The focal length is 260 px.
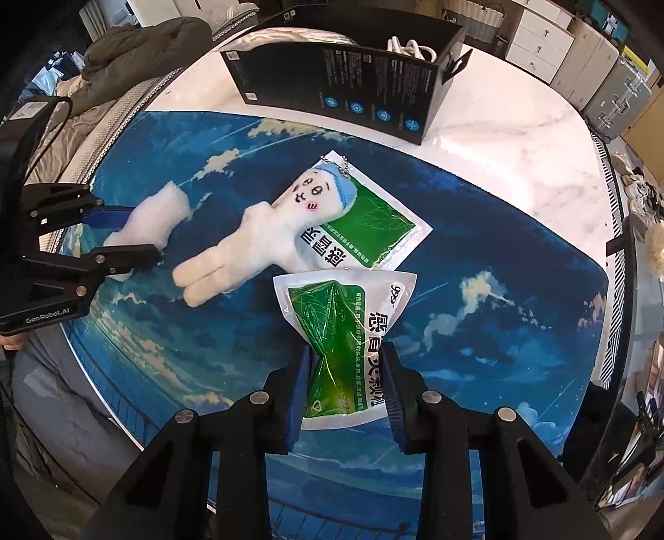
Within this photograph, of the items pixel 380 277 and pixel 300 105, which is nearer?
pixel 380 277

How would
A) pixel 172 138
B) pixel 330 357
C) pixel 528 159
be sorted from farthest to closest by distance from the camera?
1. pixel 172 138
2. pixel 528 159
3. pixel 330 357

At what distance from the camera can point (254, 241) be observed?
11.3 cm

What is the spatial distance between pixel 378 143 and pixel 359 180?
34mm

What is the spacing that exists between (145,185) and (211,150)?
0.073 m

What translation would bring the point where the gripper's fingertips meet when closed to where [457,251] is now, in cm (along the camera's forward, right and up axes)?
(0.3, 6.3, 5.7)

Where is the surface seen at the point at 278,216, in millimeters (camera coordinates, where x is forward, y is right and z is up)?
(117, -31, 34)

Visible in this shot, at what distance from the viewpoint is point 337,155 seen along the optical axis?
149 mm

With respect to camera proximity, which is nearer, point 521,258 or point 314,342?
point 314,342

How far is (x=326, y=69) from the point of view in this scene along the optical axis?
11.1cm

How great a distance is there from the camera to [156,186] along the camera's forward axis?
0.159 meters

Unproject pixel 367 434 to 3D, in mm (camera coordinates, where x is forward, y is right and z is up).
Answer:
(116, 13, -76)

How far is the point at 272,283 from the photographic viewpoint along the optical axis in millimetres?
134

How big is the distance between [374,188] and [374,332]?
87 mm

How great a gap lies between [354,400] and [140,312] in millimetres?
156

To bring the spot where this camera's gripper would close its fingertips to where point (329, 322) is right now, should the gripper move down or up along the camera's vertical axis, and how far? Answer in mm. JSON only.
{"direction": "up", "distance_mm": 22}

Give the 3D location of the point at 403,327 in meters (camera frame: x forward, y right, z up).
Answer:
(0.127, 0.031, -0.020)

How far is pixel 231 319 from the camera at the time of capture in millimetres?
132

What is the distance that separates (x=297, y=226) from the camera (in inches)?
4.70

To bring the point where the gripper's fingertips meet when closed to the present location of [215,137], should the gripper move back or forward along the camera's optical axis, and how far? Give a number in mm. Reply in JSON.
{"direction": "forward", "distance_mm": 34}

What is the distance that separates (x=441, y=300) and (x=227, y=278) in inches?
4.33

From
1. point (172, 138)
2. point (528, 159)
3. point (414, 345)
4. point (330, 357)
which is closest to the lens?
point (330, 357)

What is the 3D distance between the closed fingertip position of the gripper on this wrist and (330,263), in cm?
5.1

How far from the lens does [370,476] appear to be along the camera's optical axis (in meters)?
0.111

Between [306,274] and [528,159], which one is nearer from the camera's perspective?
[306,274]

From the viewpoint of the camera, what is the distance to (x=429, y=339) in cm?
12.5

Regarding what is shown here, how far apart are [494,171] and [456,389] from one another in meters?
0.146
